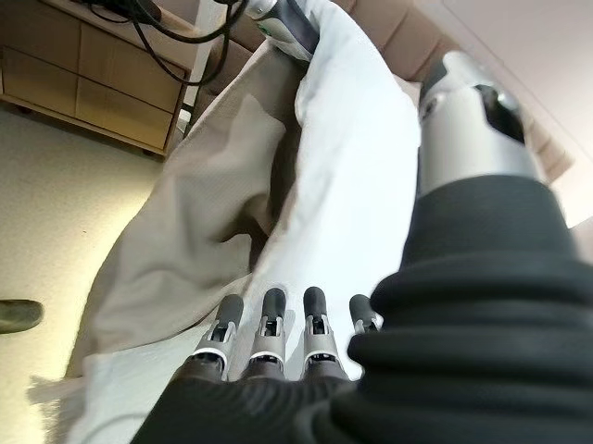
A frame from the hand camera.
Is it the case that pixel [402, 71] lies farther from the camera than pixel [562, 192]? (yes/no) no
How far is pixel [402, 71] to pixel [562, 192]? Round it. 1.6 meters
